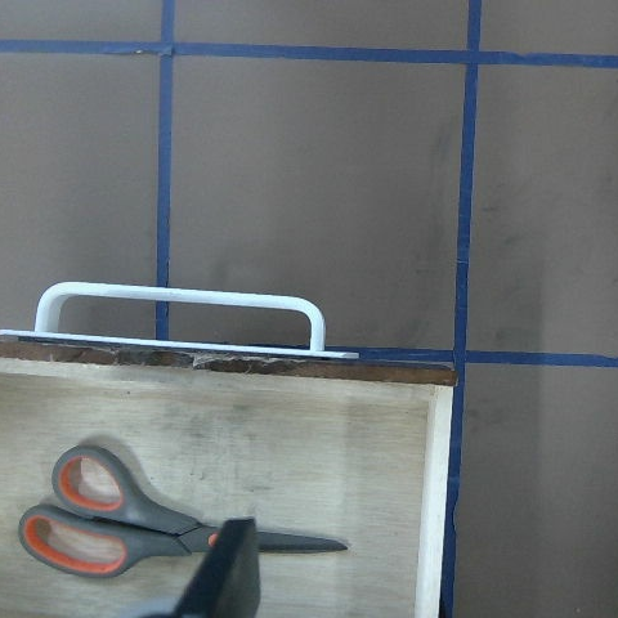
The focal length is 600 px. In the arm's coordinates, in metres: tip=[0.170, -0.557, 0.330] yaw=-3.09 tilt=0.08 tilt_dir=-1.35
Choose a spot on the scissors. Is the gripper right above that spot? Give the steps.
Scissors: pixel (111, 528)
Where the gripper would land: (415, 395)
Error right in the image ≈ -0.189 m
Error up in the image ≈ -0.077 m
Image right, in the arm's axes = (cos(yaw), sin(yaw)) = (cos(-3.09), sin(-3.09)) = (-0.999, -0.052)
Image up, in the arm's axes = (-sin(yaw), cos(yaw)) = (0.052, -0.999)
Move = error right × image right + error up × image up = -0.189 × (-0.999, -0.052) + (-0.077) × (0.052, -0.999) = (0.185, 0.087) m
Target = tip + move = (0.170, -0.557) + (0.185, 0.087) = (0.355, -0.470) m
Length of the move = √(0.185² + 0.087²) = 0.204 m
Lined up (within 0.02 m)? 0.204 ≥ 0.02, so no
